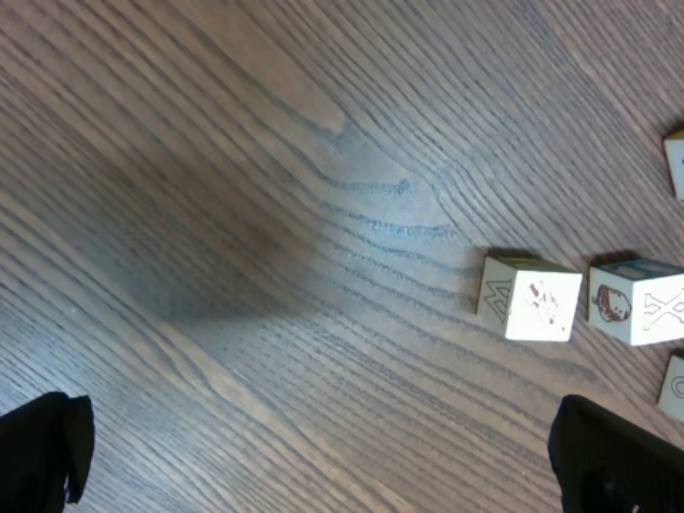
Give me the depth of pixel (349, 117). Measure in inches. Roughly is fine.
8 inches
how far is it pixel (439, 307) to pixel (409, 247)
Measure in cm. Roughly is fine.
3 centimetres
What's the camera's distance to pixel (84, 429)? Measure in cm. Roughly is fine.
9 centimetres
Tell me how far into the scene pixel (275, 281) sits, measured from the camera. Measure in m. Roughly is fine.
0.21 metres
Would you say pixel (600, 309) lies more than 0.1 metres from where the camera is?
yes
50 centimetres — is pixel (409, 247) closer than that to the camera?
yes
